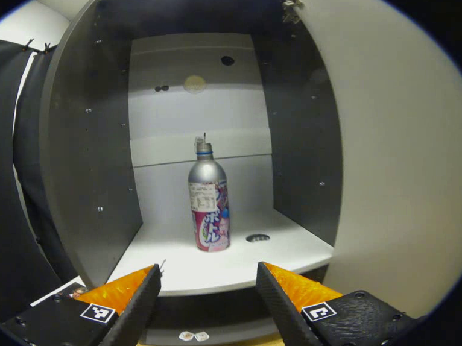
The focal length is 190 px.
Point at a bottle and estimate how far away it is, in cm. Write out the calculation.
Pixel: (207, 178)
Opposite edges: (189, 194), (227, 190)
Size in pixels = √((227 − 189)² + (194 − 190)²) = 38 px
True size ≈ 5.7 cm
Depth = focal length × true size ÷ size in pixels = 190 × 5.7 ÷ 38 = 28.5 cm
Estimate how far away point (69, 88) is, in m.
0.159
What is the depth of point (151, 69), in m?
0.400
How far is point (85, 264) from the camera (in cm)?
17.6
